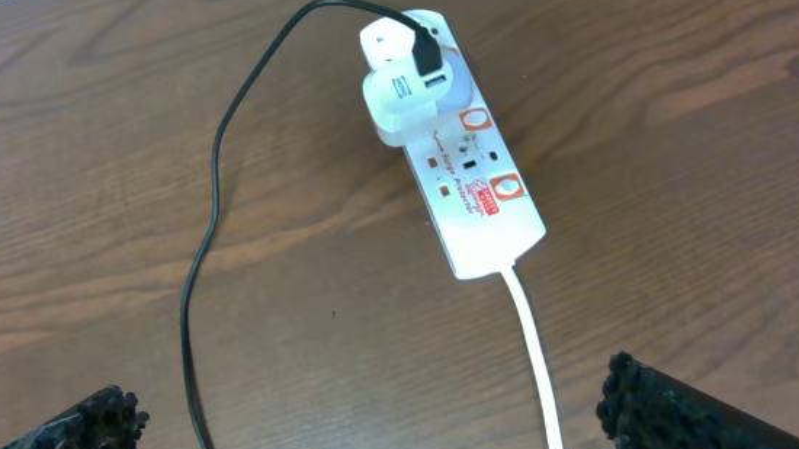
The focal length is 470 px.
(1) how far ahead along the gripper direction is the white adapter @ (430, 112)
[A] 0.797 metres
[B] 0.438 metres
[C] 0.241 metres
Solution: [C] 0.241 metres
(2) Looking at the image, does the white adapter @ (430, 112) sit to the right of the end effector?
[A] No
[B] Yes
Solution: [B] Yes
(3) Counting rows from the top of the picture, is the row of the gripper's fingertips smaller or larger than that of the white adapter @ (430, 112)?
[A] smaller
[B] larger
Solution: [B] larger
